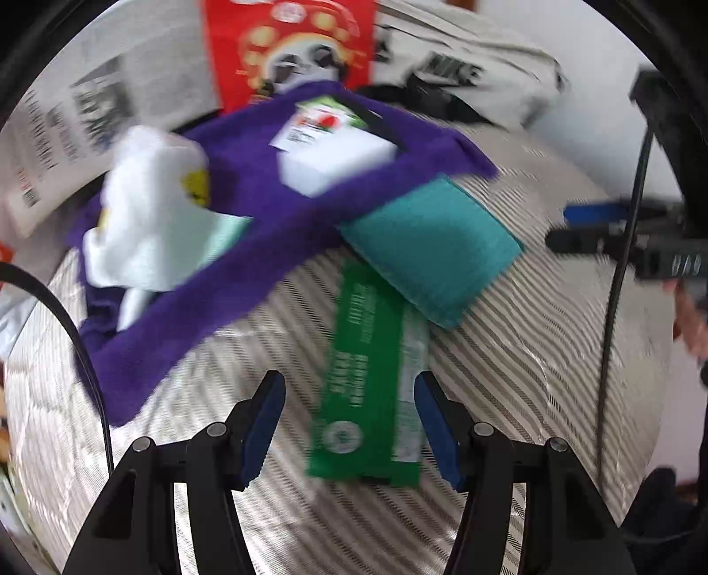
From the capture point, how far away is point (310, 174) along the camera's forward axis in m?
0.172

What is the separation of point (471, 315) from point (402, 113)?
0.720 ft

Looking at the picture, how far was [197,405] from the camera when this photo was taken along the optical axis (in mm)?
125

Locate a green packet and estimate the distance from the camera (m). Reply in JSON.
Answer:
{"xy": [367, 389], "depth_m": 0.130}

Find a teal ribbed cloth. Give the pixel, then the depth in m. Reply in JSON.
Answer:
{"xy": [434, 252], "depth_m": 0.156}

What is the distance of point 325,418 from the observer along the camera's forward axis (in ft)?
0.407

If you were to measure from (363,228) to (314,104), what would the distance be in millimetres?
182

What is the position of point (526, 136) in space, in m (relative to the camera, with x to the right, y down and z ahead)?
(0.286, -0.278, 0.306)

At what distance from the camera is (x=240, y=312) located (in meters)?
0.141

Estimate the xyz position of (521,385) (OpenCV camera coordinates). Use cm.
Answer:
(9.9, 4.5, 13.0)

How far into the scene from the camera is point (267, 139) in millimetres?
239

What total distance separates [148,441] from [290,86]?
1.199 feet

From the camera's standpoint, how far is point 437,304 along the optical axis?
14.0cm

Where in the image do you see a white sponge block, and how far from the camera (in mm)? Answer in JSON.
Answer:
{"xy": [336, 163], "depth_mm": 164}

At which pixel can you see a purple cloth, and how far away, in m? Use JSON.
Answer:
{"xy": [275, 247], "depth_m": 0.137}

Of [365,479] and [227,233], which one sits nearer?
[365,479]

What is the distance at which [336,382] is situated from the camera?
133mm

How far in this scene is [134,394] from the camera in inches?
4.41

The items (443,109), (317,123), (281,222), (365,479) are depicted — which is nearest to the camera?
(365,479)

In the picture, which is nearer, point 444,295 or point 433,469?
point 433,469

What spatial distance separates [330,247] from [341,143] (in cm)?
8.7
